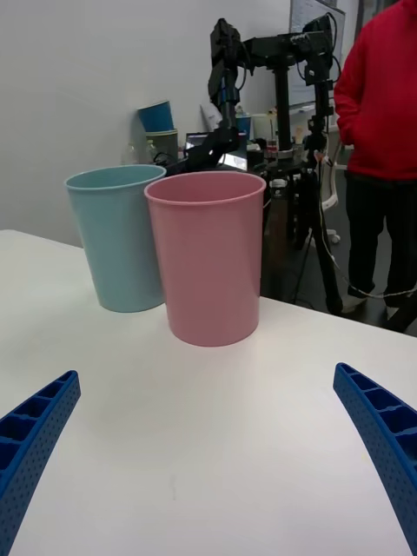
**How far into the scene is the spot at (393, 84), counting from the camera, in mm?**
1293 millimeters

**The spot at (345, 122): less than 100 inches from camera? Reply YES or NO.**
YES

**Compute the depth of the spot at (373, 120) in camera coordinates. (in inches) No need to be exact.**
55 inches

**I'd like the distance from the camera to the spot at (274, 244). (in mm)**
907 millimeters

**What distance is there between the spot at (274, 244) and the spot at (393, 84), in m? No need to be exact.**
0.94 meters

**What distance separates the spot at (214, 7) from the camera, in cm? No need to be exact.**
241 centimeters

